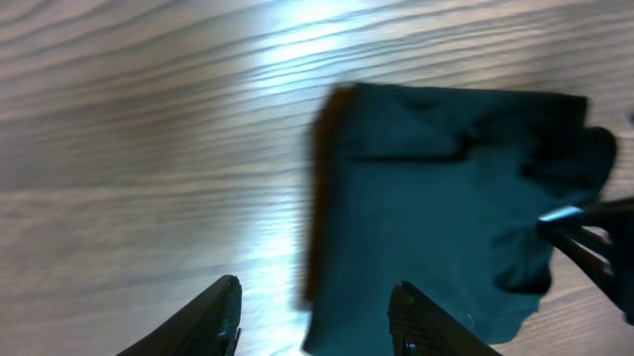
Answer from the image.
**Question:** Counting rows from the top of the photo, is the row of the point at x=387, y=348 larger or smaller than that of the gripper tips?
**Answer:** larger

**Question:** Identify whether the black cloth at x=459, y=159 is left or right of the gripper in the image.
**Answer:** right

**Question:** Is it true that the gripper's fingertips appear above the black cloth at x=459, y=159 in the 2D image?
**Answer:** no

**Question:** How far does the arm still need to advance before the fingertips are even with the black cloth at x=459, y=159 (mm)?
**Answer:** 142 millimetres

